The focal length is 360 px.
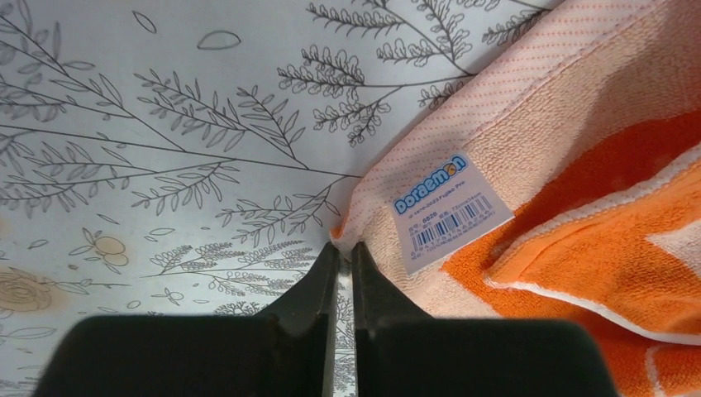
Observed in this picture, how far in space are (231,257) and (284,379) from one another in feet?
0.368

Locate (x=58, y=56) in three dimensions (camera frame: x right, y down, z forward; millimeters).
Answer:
(-78, -38, 93)

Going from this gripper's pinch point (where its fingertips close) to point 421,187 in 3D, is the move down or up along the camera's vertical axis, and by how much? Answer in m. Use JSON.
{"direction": "up", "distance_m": 0.025}

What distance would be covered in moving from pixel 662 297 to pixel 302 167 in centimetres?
17.5

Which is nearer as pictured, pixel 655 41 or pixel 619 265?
pixel 655 41

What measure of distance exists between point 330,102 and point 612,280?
0.153m

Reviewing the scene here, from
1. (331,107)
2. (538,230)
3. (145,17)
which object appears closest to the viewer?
(145,17)

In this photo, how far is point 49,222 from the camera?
4.95 inches

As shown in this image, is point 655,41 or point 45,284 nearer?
point 655,41

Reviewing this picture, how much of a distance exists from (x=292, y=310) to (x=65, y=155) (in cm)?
9.2

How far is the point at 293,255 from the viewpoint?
0.150 m

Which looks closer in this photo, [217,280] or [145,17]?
[145,17]

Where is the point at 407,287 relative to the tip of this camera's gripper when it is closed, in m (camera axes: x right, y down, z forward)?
(0.027, 0.019, 0.011)

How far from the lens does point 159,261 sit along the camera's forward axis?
0.144 meters

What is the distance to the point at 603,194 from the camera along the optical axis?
0.128 m

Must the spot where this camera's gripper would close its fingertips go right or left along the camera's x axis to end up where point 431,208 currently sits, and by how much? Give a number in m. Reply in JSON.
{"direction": "right", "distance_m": 0.029}

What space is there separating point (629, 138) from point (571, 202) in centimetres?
2.8

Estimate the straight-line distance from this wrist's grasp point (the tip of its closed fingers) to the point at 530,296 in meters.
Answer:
0.096

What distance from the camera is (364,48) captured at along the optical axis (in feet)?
0.329

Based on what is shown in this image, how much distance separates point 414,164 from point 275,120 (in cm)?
4.8

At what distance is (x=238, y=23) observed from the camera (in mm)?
93

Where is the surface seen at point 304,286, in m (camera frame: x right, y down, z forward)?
(-0.013, 0.023, 0.096)

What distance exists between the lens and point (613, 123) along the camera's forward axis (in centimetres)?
11.8

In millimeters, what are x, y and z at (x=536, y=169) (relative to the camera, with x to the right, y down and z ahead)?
(66, -11, 127)

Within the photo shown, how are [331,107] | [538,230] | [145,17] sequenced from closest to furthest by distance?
[145,17]
[331,107]
[538,230]

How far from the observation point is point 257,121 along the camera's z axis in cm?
11.1

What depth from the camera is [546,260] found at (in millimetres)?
152
